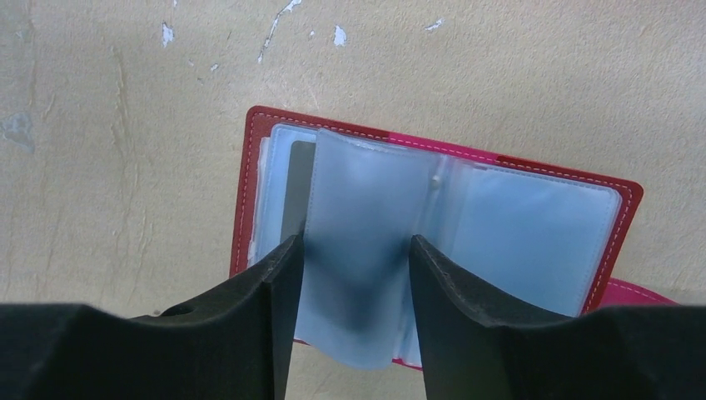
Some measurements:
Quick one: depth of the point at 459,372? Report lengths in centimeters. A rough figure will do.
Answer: 7 cm
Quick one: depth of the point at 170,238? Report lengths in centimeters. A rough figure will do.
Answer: 17 cm
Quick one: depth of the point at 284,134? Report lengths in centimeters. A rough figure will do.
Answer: 15 cm
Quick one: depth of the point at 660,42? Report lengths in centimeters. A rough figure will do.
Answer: 13 cm
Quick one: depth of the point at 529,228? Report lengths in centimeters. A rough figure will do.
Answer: 15 cm
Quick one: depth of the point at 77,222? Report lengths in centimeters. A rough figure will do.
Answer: 17 cm
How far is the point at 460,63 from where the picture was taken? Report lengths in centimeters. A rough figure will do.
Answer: 14 cm
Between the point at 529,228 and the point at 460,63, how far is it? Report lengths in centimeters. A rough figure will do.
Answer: 7 cm
